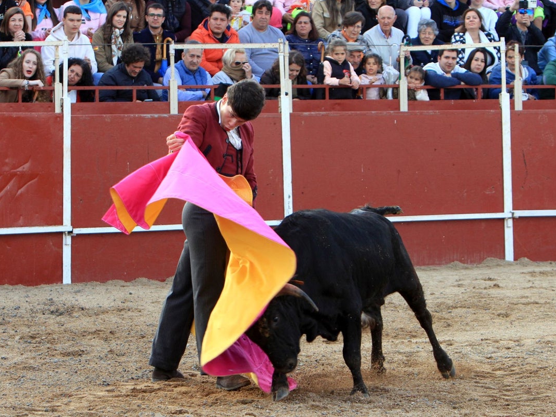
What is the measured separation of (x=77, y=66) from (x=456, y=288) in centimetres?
466

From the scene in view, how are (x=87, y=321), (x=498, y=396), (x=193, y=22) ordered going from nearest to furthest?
(x=498, y=396) → (x=87, y=321) → (x=193, y=22)

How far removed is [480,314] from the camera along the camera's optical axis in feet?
39.4

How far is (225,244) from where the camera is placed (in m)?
7.54

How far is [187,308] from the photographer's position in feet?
26.2

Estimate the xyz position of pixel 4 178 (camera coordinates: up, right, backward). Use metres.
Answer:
(0.29, -2.58, -14.76)

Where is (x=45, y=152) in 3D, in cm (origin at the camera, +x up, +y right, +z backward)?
(54, -223, -1501)

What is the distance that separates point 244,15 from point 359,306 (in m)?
12.3

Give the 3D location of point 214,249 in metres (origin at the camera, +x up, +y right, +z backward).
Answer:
(-0.20, -0.30, -7.48)

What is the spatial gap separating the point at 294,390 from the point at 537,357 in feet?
6.24

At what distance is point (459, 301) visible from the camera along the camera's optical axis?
12902 millimetres

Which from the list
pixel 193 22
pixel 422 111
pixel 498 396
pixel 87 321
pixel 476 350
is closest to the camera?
pixel 498 396

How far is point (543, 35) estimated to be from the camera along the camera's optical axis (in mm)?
22299

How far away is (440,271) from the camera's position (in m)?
16.2

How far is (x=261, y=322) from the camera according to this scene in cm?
714

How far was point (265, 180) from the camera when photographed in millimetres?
15891

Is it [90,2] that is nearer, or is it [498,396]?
[498,396]

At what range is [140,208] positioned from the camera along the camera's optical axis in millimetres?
7682

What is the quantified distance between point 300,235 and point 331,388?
90 centimetres

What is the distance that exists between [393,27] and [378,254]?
1192cm

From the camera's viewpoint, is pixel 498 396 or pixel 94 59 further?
pixel 94 59

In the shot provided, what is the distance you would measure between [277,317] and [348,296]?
1.89ft

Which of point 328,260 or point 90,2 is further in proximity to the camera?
point 90,2
